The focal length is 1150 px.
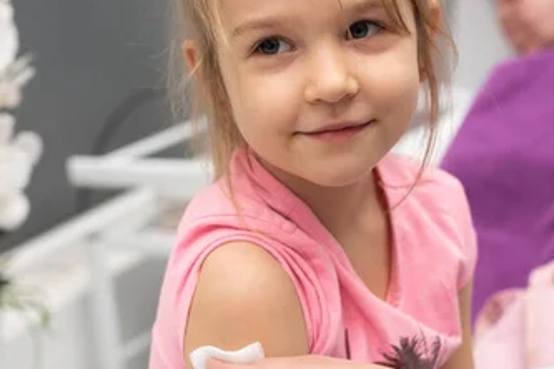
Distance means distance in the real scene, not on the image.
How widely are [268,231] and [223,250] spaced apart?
46 millimetres

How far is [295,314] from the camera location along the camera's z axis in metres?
0.85

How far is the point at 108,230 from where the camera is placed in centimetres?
180

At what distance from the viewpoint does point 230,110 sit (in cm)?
94

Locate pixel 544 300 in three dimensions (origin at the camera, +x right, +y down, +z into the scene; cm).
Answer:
(31, 13, 133)

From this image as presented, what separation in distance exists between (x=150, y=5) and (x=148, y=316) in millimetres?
559

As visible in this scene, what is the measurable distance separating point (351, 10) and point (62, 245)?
114 cm

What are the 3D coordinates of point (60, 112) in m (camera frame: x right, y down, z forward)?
(-0.36, -0.12, 1.88)

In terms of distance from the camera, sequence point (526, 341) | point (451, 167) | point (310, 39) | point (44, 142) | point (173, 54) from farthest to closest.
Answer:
point (44, 142) > point (451, 167) > point (526, 341) > point (173, 54) > point (310, 39)

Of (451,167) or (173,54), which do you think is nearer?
(173,54)

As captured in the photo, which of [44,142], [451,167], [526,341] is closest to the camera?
[526,341]

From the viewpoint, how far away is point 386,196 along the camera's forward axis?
1.02 m

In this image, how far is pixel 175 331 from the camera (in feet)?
2.94

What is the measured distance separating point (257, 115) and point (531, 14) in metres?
1.32

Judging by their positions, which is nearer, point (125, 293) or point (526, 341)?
point (526, 341)

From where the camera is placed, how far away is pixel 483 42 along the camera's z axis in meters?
2.24

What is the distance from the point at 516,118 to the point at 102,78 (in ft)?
2.38

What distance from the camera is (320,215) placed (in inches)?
37.5

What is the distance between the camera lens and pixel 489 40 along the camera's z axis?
2.23 meters

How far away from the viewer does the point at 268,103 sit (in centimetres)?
83

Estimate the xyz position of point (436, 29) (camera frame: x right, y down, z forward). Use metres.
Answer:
(0.13, -0.13, 0.94)

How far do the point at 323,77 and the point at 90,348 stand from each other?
1.20 meters

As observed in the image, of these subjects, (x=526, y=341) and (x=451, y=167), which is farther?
(x=451, y=167)
